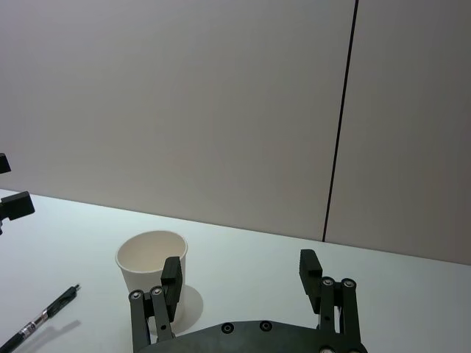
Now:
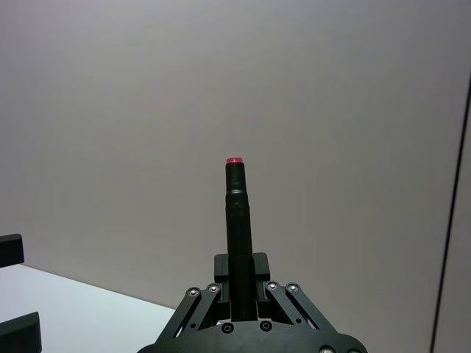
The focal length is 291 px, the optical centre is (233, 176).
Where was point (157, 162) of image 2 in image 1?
[128, 104]
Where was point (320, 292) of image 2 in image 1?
[266, 205]
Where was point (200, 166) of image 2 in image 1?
[165, 106]
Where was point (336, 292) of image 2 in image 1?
[278, 204]
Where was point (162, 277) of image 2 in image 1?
[144, 200]
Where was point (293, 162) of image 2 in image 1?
[240, 100]
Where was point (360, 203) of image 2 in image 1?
[294, 133]
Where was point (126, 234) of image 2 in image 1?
[110, 166]
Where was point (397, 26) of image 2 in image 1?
out of view
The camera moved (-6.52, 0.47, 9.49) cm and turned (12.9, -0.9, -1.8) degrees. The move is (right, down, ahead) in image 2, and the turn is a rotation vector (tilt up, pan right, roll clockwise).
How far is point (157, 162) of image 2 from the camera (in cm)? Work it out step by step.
Match in image 1: (128, 104)
Lens distortion: small
With the camera's turn undone = (128, 104) rotated by (-12.9, 0.9, 1.8) degrees = (137, 168)
Shift in x = 137 - 157 = -20 px
Pixels from centre = 137 - 233 = -96 px
Depth = (focal length × move right - pixels from centre × move ahead) / shift = (291 × (-6.52) - (-96) × 9.49) / (-20) = (-1897.32 - (-911.04)) / (-20) = -986.28 / (-20) = 49.3 cm
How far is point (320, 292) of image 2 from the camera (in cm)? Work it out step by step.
Match in image 1: (266, 205)
Lens distortion: small
With the camera's turn undone = (266, 205) rotated by (-12.9, 0.9, 1.8) degrees = (270, 275)
Shift in x = 270 - 320 = -50 px
Pixels from centre = 270 - 233 = 37 px
Depth = (focal length × move right - pixels from centre × move ahead) / shift = (291 × (-6.52) - 37 × 9.49) / (-50) = (-1897.32 - 351.13) / (-50) = -2248.45 / (-50) = 45.0 cm
